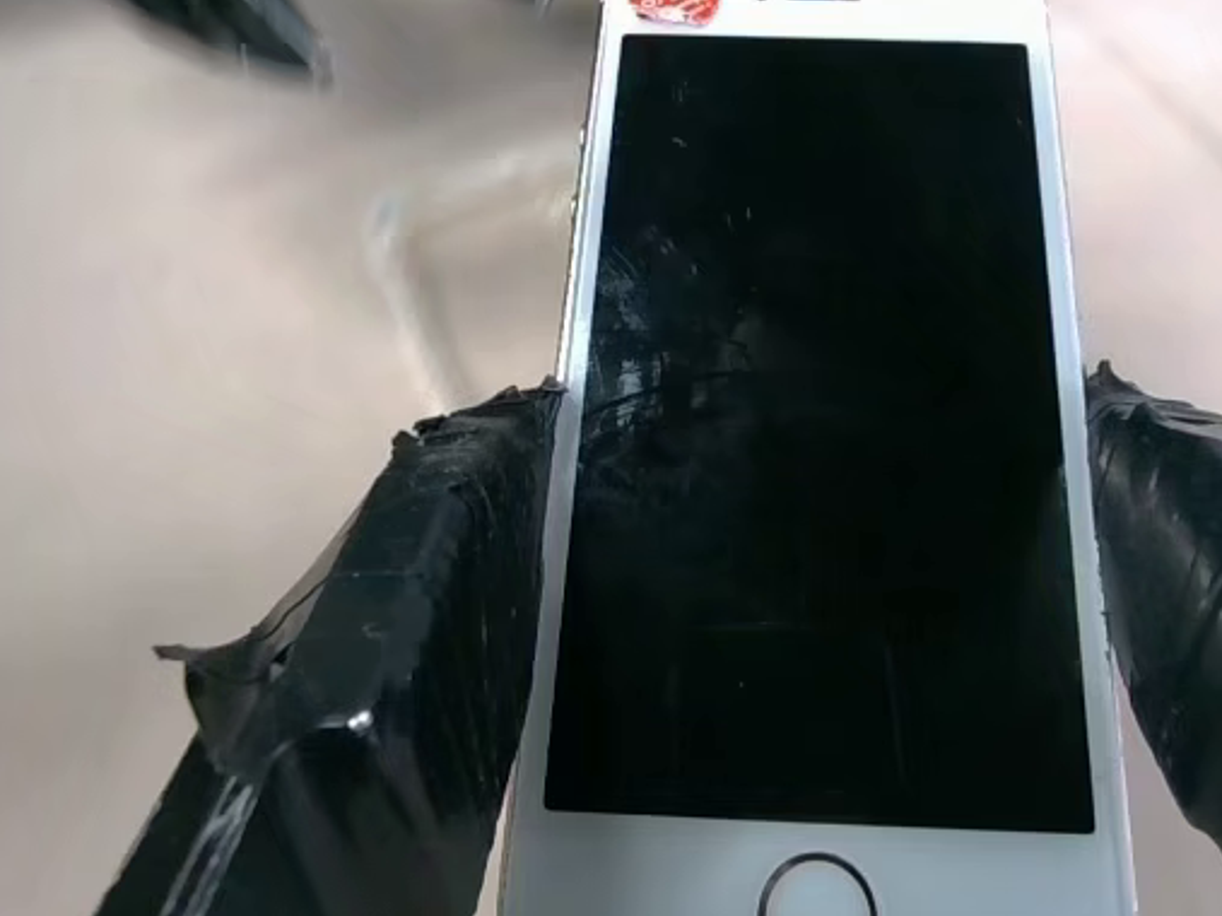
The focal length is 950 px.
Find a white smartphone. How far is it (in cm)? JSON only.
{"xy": [820, 702], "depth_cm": 8.5}
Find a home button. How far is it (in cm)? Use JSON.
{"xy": [815, 893], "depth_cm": 7.9}
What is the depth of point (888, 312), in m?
0.10
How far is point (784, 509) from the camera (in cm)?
9.3
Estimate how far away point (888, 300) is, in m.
0.10
